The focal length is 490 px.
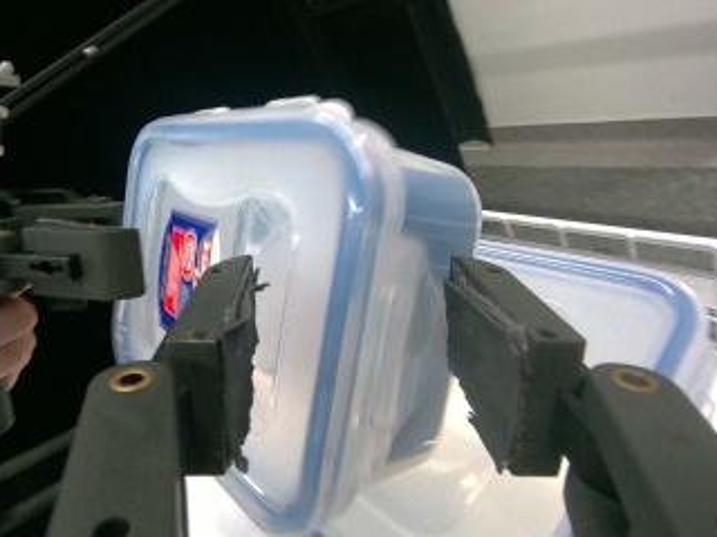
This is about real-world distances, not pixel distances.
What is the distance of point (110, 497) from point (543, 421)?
2.34 inches

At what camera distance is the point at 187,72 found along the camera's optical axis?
111.1 centimetres

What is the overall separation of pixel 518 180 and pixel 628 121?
34.6 cm

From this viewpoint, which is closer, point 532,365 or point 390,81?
point 532,365

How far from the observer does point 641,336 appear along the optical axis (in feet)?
0.480

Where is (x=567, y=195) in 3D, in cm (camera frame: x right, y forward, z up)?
(63.7, 156.2, 22.4)

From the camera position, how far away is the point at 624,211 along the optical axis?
1.426 meters

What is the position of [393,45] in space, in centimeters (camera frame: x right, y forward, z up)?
(8.3, 121.3, 55.1)

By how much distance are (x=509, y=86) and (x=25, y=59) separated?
140.0 centimetres

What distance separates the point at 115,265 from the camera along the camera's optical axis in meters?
0.155

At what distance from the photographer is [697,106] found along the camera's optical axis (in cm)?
138.9

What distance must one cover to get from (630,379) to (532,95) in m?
1.758

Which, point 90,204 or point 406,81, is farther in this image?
point 406,81

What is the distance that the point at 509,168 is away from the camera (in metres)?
1.767

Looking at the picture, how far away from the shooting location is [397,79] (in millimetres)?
1270

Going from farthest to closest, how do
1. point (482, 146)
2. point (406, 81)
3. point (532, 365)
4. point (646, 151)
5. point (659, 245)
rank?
point (482, 146), point (646, 151), point (406, 81), point (659, 245), point (532, 365)

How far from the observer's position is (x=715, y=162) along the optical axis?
1.401 metres
